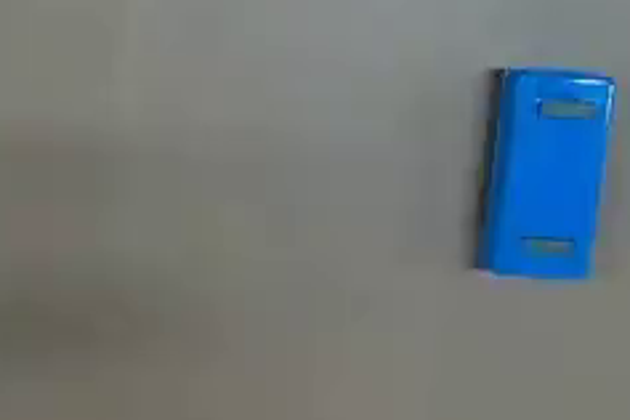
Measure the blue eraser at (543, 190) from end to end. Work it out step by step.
True size ~ 10.9 cm
Edges: (532, 278), (560, 70)
Size in the image = sqrt((560 - 532)**2 + (278 - 70)**2) = 210 px
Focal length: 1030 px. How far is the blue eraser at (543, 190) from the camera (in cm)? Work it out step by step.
Distance = focal length * true size / size in the image = 1030 * 10.9 / 210 = 53.5 cm
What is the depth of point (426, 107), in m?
0.562
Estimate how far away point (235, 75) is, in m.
0.564
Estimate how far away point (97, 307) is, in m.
0.587
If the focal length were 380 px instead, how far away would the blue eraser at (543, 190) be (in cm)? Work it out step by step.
Distance = focal length * true size / size in the image = 380 * 10.9 / 210 = 19.7 cm
